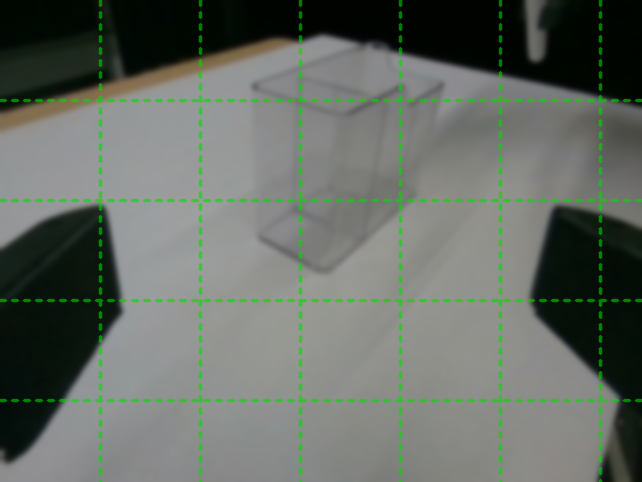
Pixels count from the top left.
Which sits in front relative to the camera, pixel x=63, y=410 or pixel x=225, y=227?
pixel x=63, y=410

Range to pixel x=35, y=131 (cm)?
40

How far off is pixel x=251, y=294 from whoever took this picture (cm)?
25

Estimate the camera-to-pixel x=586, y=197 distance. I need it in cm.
36

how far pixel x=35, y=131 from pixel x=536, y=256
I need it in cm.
44

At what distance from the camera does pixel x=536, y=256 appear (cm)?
30

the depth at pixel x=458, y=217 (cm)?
33

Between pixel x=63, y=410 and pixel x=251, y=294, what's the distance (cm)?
11

